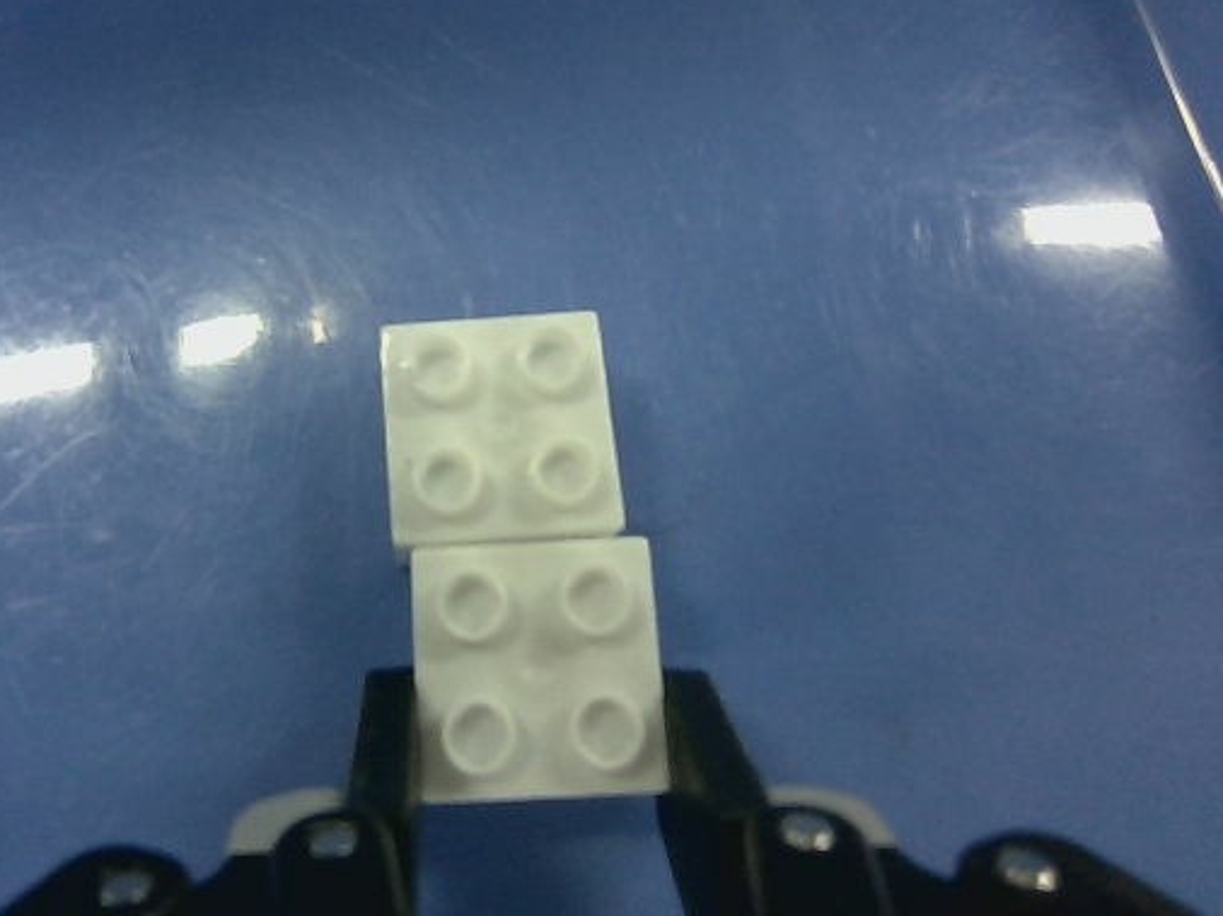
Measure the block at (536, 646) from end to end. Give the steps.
Real size ~ 3.0 cm
Edges: (531, 544), (545, 795)
Size in the image = sqrt((545 - 531)**2 + (795 - 544)**2) = 251 px
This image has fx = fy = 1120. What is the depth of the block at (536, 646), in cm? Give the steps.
Distance from the camera = focal length * real size / size in the image = 1120 * 3.0 / 251 = 13.4 cm
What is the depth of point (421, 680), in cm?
14.2
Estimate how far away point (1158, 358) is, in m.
0.181
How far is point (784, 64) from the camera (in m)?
0.198
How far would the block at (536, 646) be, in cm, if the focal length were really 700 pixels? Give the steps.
Distance from the camera = focal length * real size / size in the image = 700 * 3.0 / 251 = 8.4 cm
